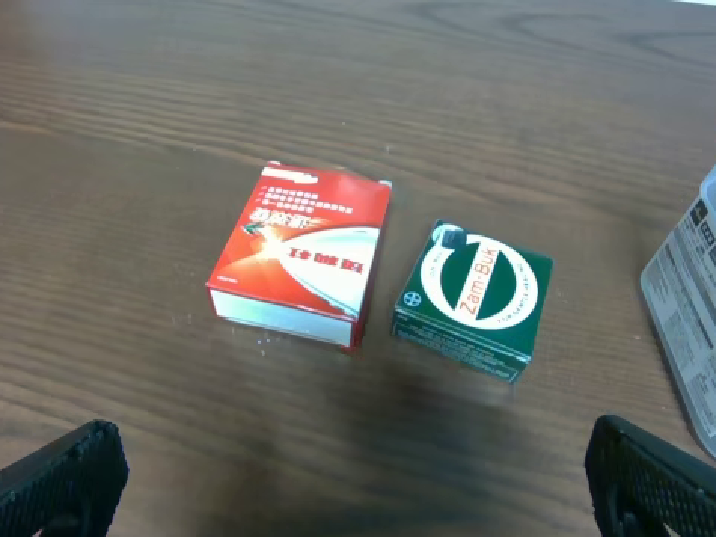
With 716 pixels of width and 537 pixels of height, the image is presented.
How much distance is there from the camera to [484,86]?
0.384 m

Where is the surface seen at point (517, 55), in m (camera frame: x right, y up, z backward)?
(0.135, 0.181, -0.419)

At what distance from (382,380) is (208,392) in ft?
0.259

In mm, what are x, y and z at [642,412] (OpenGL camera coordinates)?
(131, -66, -227)

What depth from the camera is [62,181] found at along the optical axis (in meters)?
0.292

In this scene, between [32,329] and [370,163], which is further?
[370,163]

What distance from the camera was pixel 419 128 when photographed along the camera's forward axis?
0.347 metres

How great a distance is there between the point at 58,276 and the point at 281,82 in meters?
0.214

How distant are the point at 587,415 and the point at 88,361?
0.231 m

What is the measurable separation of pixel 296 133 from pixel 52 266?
17.1 cm

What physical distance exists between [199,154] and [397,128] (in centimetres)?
13.6

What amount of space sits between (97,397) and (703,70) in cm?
51.4

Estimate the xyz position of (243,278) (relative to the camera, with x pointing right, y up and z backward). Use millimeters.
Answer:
(-52, -4, -221)

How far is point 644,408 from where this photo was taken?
22.9 cm

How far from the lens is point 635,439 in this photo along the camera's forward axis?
82mm

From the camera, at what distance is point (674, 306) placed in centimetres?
23.5

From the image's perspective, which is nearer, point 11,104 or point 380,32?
point 11,104

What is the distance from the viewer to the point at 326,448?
0.207 m

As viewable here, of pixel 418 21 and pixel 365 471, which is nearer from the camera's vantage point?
pixel 365 471

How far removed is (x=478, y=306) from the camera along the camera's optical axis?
22.5 centimetres

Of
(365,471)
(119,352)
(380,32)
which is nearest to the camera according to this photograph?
(365,471)

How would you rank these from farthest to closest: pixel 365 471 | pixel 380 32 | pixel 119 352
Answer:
pixel 380 32 > pixel 119 352 > pixel 365 471

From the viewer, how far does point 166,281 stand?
9.97 inches
